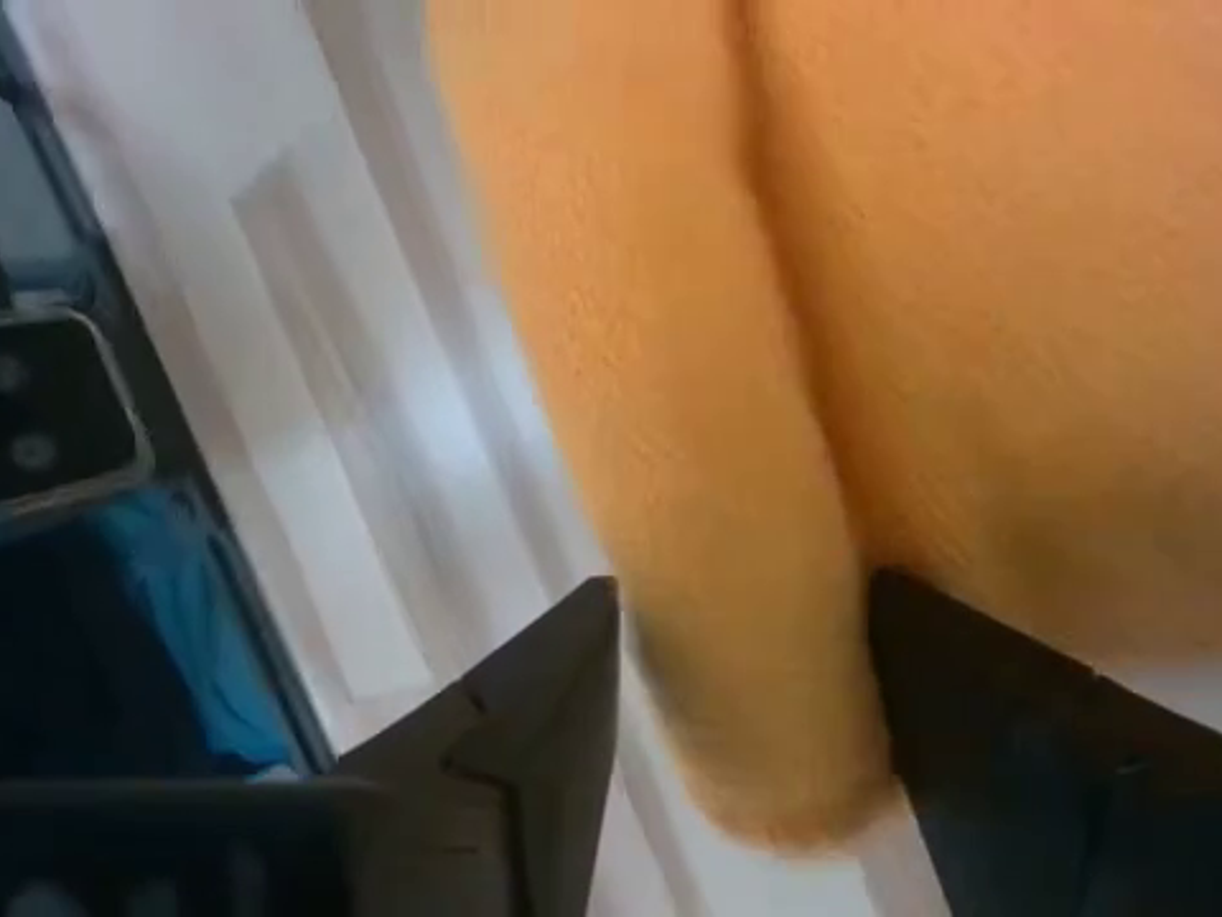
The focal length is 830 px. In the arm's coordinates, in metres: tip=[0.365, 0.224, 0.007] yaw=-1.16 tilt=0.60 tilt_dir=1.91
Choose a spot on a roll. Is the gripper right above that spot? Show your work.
Roll: at (729, 587)
Spot straight below the gripper: (748, 603)
Gap right in the picture ~ 0.002 m
Gap up in the picture ~ 0.007 m
Picture right, in the arm's axes = (cos(yaw), sin(yaw)) = (cos(-1.16), sin(-1.16)) = (0.399, -0.917)
Picture up, in the arm's axes = (-sin(yaw), cos(yaw)) = (0.917, 0.399)
Move = gap right * picture right + gap up * picture up = 0.002 * (0.399, -0.917) + 0.007 * (0.917, 0.399) = (0.007, 0.001) m
Target = tip + move = (0.365, 0.224) + (0.007, 0.001) = (0.372, 0.225) m
Length of the move = sqrt(0.007**2 + 0.001**2) = 0.007 m
Lined up (within 0.02 m)? 0.007 < 0.02, so yes
